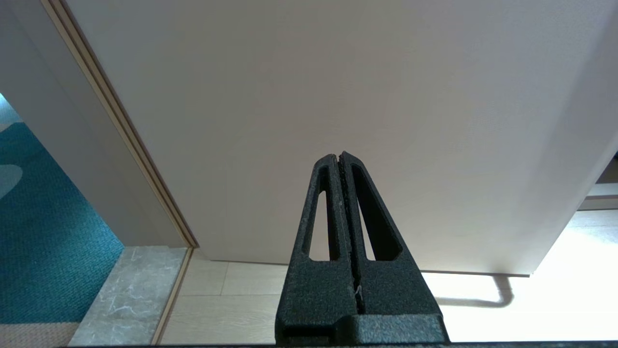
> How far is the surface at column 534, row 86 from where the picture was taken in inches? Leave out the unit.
20.1
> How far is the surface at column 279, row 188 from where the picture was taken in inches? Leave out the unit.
29.3
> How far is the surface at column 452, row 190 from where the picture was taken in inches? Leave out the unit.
26.8
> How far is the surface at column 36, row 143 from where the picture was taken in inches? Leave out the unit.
63.7
